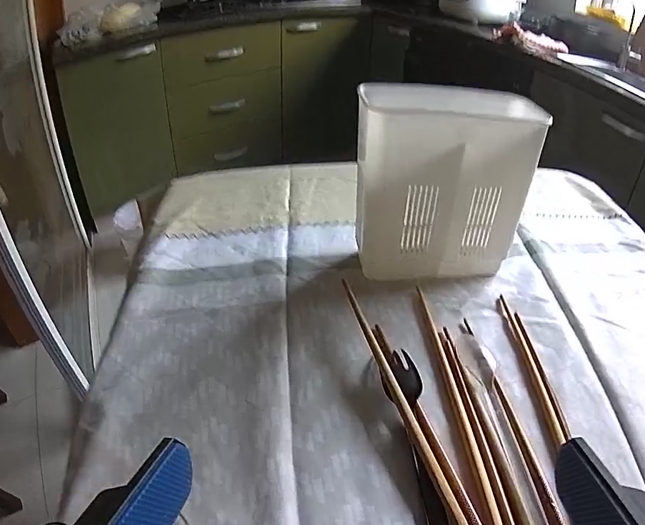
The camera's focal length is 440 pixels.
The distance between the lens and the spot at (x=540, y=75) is 102 centimetres.
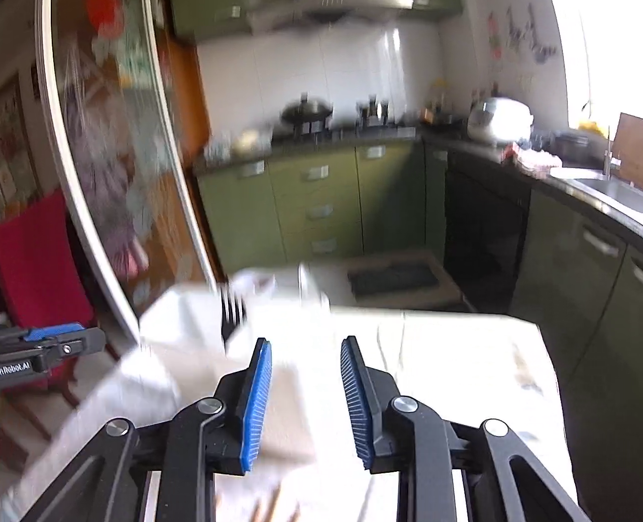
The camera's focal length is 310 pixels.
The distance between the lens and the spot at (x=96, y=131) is 71 centimetres.
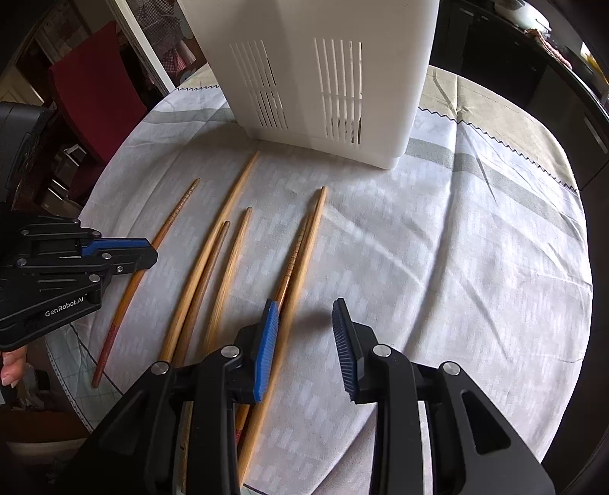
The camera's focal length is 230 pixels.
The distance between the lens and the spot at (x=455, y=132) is 16 centimetres.
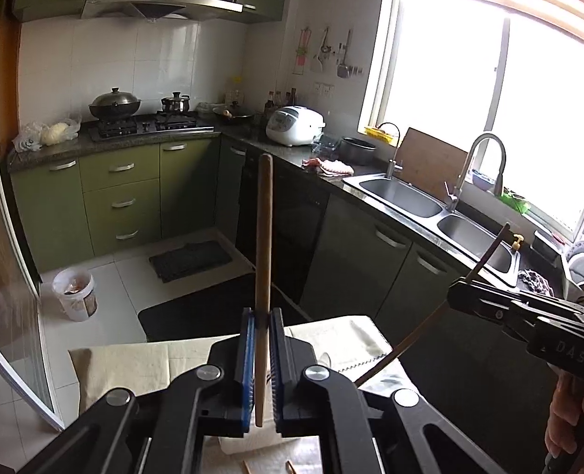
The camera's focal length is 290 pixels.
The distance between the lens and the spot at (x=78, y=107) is 133 centimetres.
